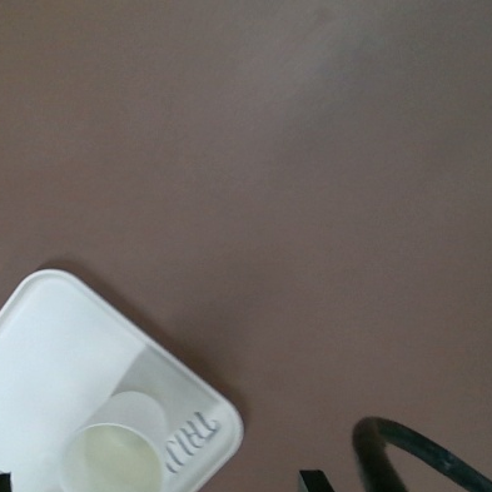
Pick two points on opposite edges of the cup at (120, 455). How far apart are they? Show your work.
Actual span ≈ 6.9 cm
Endpoints: (63, 451), (161, 459)
Apparent span = √((161 − 63)² + (459 − 451)²) = 98 px
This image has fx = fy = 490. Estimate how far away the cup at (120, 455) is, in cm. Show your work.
Distance = focal length × actual span ÷ apparent span = 490 × 6.9 ÷ 98 = 34.5 cm
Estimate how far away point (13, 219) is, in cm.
38.4
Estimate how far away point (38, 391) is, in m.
0.409
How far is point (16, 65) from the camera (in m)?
0.359
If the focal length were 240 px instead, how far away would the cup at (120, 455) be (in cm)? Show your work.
Distance = focal length × actual span ÷ apparent span = 240 × 6.9 ÷ 98 = 16.9 cm
